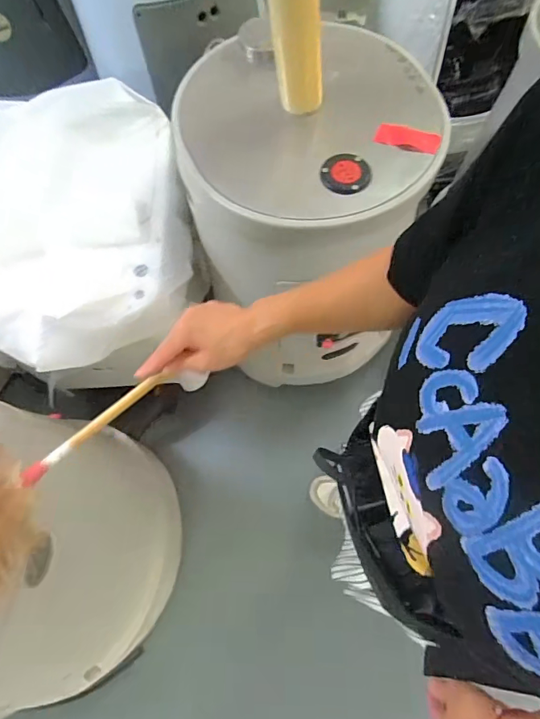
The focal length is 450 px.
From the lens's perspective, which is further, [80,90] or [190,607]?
[190,607]

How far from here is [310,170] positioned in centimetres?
78.2

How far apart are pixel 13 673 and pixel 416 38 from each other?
1.748 meters

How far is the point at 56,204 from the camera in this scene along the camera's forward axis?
911 millimetres

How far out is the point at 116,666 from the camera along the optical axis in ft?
3.700

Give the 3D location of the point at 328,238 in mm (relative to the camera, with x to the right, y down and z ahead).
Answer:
(95, -201, 718)

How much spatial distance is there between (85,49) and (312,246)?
44.80 inches

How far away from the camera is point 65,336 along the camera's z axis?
81.9 cm

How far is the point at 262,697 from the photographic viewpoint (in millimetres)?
1462

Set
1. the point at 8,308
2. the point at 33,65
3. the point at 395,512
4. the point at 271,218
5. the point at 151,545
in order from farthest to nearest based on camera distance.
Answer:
the point at 33,65
the point at 151,545
the point at 8,308
the point at 271,218
the point at 395,512

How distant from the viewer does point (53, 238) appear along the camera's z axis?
87.5 cm

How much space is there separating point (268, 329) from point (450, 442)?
8.89 inches

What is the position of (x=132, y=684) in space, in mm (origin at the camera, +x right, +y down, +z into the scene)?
(-377, 877, 1377)

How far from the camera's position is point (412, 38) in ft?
3.876

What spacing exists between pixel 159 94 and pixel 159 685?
1.689 meters

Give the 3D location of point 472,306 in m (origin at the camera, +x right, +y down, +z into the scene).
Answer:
(0.114, -0.032, 0.253)

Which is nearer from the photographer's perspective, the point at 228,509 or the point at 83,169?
the point at 83,169

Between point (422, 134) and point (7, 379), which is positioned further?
point (7, 379)

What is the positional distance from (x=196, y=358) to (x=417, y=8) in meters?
1.236

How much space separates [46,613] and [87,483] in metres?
0.269

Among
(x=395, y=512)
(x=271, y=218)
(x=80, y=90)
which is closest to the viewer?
(x=395, y=512)

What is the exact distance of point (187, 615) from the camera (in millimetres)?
1412

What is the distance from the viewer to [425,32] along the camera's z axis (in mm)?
1137
